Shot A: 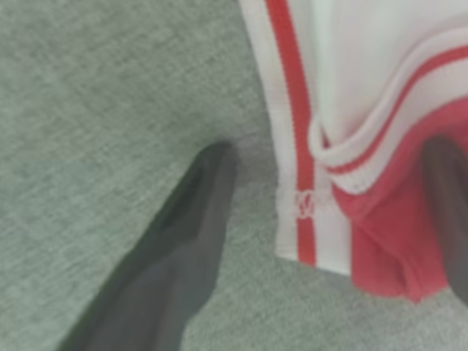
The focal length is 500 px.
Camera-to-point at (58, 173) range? 10.3 cm.
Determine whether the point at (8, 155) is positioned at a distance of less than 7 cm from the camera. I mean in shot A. No.
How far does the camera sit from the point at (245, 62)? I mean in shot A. 8.8 cm.
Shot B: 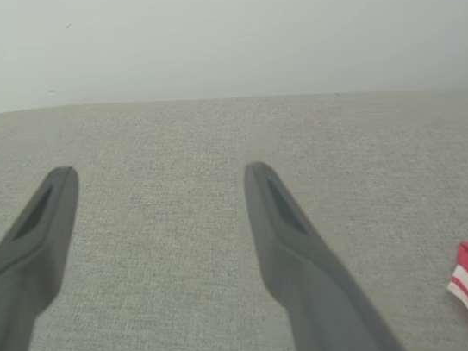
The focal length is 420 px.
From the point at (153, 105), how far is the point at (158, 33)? 21.9 cm.
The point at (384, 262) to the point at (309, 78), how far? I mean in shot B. 44.4 cm.
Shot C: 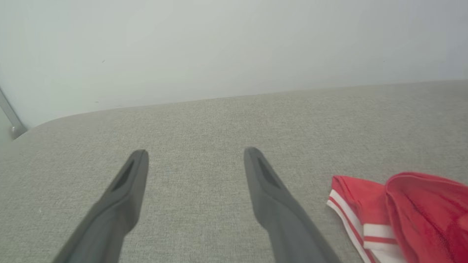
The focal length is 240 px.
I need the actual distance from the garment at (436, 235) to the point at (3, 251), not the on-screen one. 34.6 cm.
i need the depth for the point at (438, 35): 58.2 cm.
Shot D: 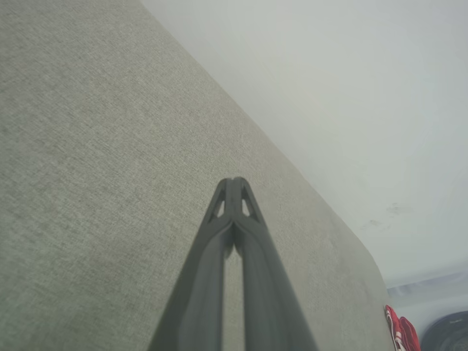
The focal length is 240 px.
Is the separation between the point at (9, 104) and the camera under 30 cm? Yes.
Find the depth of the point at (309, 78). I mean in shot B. 64.7 cm.
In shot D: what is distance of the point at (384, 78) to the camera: 54.6 cm.
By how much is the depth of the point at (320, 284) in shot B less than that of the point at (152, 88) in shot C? 56.8 cm.
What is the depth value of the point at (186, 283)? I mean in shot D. 6.3 cm.
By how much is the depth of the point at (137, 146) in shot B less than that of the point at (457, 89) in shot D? 15.4 cm.
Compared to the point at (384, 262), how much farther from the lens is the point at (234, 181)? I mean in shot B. 6.9 cm.
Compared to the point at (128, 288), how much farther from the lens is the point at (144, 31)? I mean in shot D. 13.7 cm.
